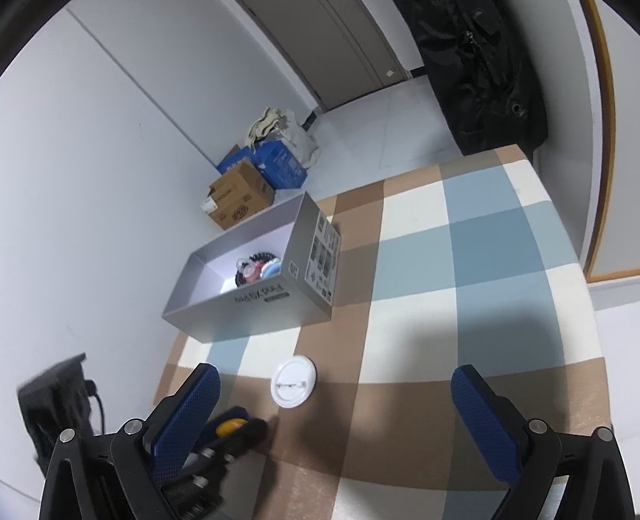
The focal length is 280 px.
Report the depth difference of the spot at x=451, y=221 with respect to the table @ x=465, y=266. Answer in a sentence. The spot at x=451, y=221 is farther from the camera than the table @ x=465, y=266 by 3 cm.
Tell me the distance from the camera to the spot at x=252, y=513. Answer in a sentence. Seen from the camera, the spot at x=252, y=513 lies at a depth of 13 cm.
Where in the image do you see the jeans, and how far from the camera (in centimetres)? I can't tell, because I don't see any jeans.
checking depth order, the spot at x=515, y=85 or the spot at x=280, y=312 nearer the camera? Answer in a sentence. Looking at the spot at x=515, y=85 and the spot at x=280, y=312, the camera sits closer to the spot at x=280, y=312.
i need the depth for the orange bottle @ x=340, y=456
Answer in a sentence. This photo doesn't show any orange bottle.
